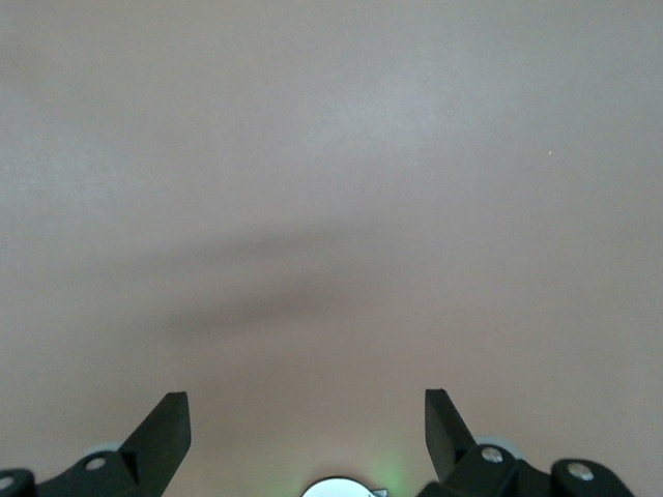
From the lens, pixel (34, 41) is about 0.58 m away.
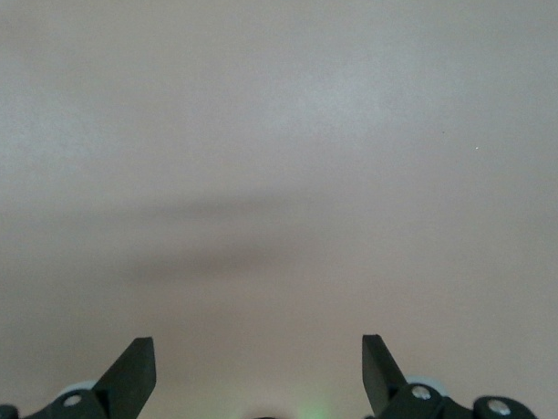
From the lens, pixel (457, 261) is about 0.64 m away.
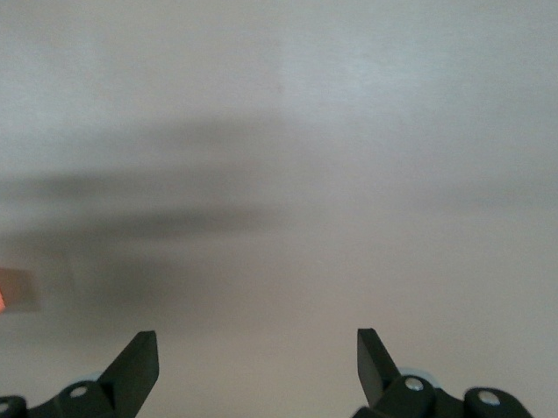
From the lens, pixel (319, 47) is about 0.37 m away.
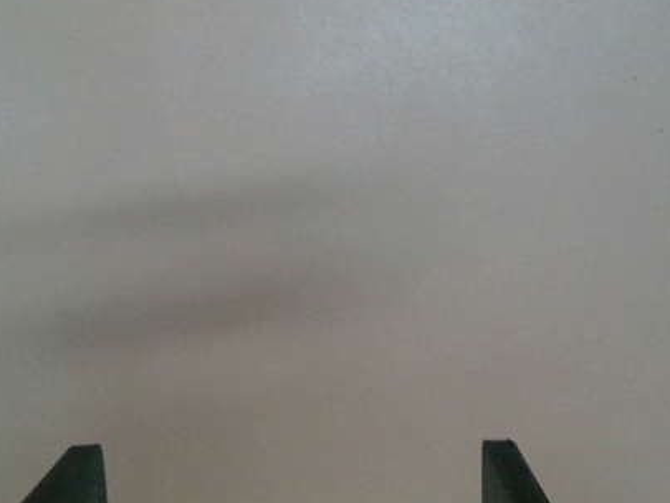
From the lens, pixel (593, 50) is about 0.58 m away.
